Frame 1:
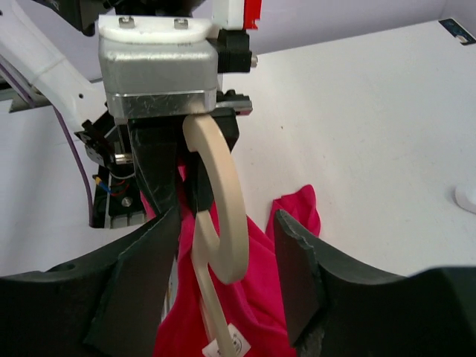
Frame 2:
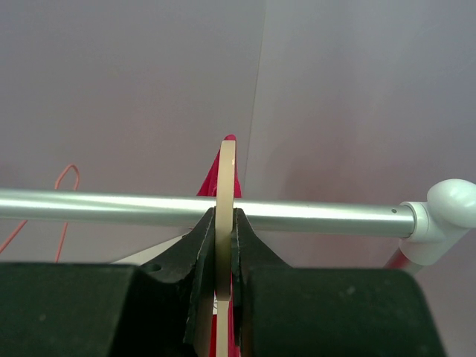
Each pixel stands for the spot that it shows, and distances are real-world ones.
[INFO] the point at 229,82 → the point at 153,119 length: 16 centimetres
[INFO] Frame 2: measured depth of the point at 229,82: 54 centimetres
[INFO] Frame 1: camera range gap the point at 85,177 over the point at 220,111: 38 centimetres
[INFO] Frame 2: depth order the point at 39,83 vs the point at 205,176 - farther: the point at 205,176
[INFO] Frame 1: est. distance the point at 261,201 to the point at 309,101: 26 centimetres
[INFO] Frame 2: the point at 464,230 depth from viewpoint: 17 centimetres
